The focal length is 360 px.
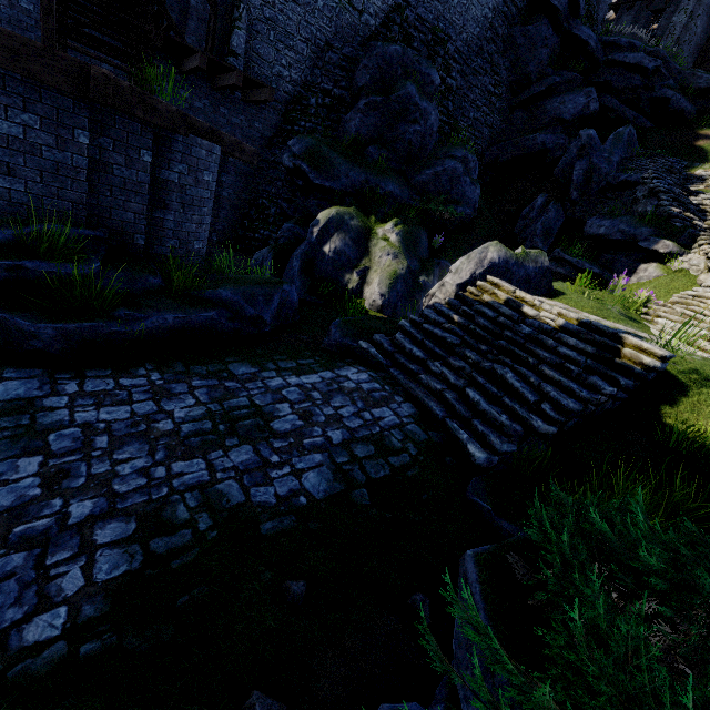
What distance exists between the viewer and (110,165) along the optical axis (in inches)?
243

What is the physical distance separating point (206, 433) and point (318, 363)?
105 inches

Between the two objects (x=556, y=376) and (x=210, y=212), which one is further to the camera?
(x=210, y=212)

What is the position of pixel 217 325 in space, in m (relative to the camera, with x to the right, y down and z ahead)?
(-2.60, -0.56, 6.73)

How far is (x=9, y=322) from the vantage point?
4.70 m

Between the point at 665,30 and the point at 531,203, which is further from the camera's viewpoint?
the point at 665,30

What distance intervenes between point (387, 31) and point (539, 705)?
22733mm

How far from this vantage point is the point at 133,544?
3104 mm

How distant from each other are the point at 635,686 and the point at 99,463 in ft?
14.9

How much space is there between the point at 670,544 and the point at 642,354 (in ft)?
14.0

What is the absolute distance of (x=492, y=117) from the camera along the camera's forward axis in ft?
71.9

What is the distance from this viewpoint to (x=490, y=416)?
5570mm

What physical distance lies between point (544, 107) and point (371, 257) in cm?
1861

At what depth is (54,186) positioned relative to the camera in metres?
5.70

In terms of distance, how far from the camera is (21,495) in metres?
3.35

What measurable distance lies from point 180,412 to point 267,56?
1666 cm

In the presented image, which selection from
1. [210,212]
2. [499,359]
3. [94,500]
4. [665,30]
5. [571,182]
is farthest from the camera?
[665,30]

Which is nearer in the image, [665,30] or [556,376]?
[556,376]

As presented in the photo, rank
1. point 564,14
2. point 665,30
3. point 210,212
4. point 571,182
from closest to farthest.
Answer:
point 210,212 < point 571,182 < point 564,14 < point 665,30

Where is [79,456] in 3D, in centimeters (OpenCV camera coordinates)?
(-297, 109, 383)

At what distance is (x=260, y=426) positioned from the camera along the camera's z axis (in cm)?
477

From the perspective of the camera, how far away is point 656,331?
887 cm

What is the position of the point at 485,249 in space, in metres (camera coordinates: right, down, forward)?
(3.26, -2.65, 8.87)
